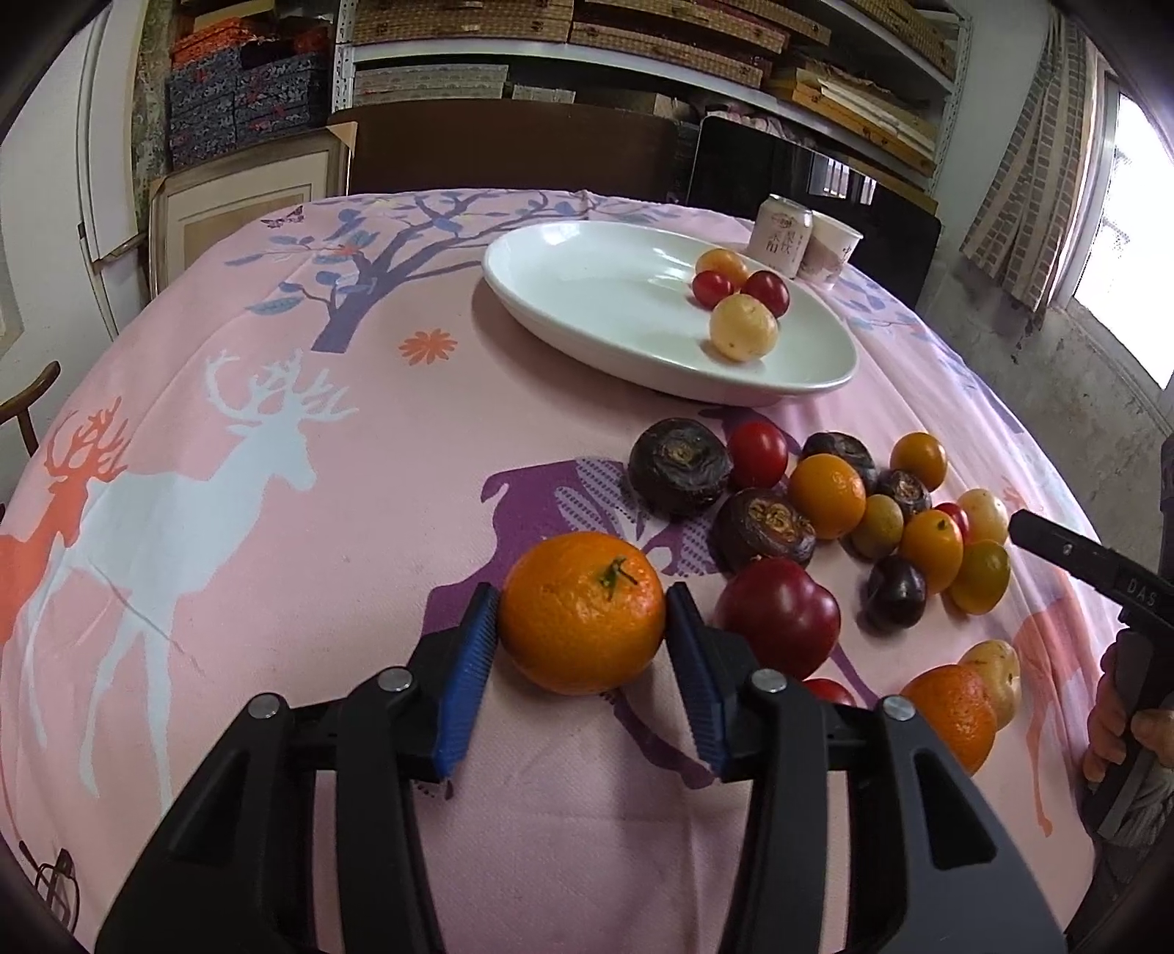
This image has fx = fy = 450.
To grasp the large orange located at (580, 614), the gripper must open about 4.3 centimeters.
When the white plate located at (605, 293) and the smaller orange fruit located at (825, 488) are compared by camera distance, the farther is the white plate.
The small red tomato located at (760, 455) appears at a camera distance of 18.1 centimeters.
